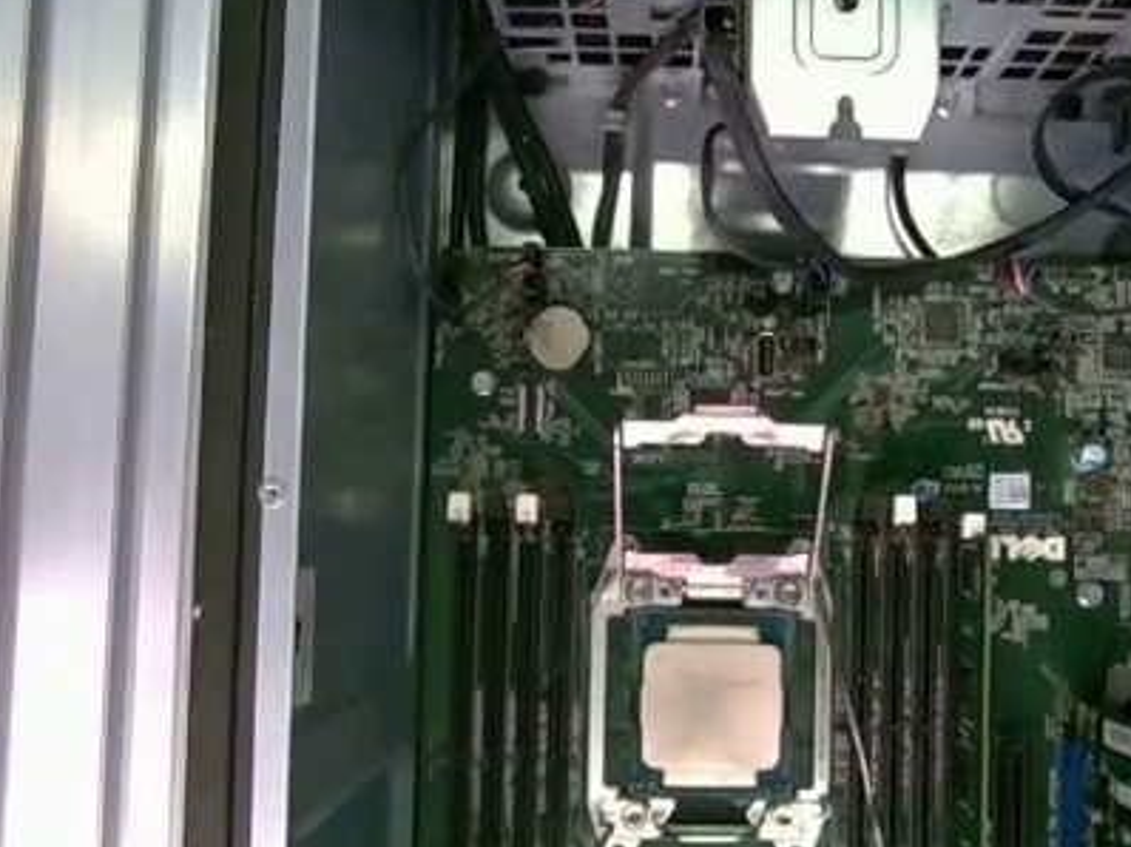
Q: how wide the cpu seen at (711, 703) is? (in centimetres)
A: 4.4 centimetres
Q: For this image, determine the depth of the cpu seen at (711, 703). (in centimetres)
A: 34.8 centimetres
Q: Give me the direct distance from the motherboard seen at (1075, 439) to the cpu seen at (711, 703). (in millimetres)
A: 144 millimetres
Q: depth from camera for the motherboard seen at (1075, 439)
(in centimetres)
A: 36.4 centimetres
